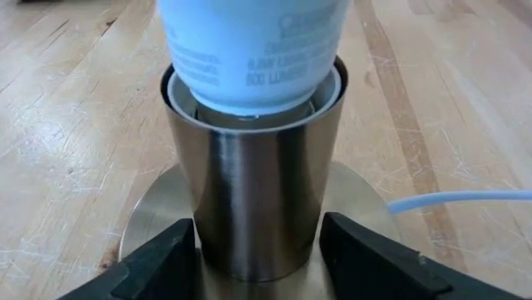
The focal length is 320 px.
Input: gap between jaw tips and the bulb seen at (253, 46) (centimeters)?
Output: ~6.9 cm
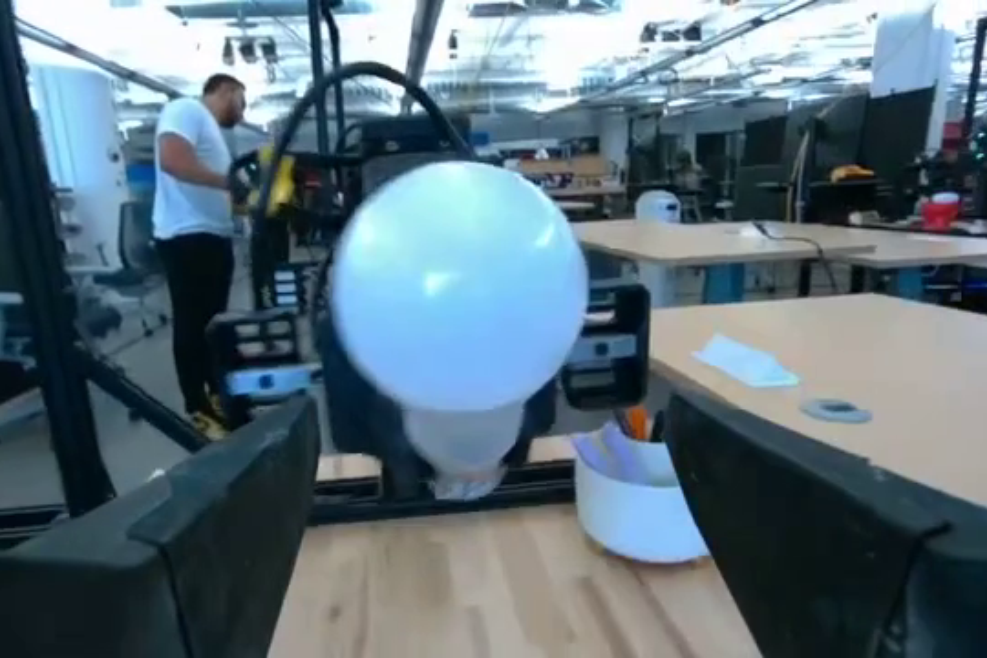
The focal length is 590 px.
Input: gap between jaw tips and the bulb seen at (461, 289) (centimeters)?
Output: ~3.6 cm
